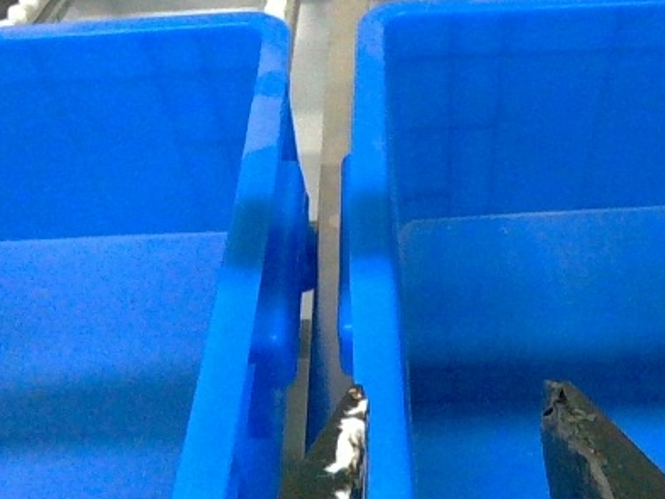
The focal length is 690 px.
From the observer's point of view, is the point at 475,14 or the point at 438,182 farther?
the point at 438,182

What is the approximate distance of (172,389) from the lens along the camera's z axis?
408mm

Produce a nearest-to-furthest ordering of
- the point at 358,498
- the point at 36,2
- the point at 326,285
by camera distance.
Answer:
the point at 358,498 → the point at 326,285 → the point at 36,2

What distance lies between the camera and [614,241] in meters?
0.44

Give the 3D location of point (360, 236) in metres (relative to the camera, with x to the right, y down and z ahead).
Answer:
(0.011, -0.004, 0.256)

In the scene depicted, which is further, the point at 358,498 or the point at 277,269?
the point at 277,269

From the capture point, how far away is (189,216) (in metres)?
0.47

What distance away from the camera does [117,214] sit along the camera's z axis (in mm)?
476

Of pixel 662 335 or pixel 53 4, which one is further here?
pixel 53 4

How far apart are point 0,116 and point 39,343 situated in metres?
0.14

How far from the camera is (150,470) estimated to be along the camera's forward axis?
1.226ft

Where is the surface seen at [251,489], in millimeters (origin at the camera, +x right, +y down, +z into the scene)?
(-26, 79, 229)

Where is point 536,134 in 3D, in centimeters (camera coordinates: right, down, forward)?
(12.6, -7.1, 41.6)

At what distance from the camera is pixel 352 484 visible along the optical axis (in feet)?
0.26

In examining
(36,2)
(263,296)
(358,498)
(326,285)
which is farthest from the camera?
(36,2)

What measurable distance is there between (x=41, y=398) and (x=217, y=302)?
0.23 metres

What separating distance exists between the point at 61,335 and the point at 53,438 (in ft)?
0.24

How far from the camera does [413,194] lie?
0.45 m

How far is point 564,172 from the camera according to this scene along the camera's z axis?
0.44 m

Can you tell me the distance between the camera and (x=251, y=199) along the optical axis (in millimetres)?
281

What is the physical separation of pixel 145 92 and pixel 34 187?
0.370 ft

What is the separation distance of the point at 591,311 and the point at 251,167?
0.777 feet

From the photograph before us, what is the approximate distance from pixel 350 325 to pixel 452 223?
0.25 metres
